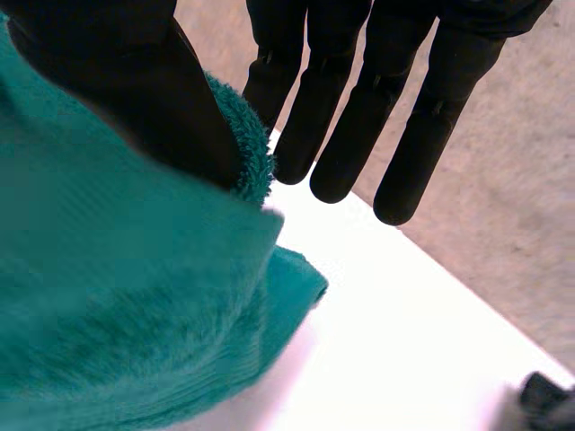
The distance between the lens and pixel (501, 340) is 549 mm.
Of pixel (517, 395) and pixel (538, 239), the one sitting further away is pixel (538, 239).
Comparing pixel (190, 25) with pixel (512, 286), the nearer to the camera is pixel (512, 286).
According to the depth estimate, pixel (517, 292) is 603 mm from the camera.
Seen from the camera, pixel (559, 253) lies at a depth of 560 mm.
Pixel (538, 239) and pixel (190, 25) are 841 mm apart.
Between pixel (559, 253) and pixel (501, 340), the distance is 168 mm.
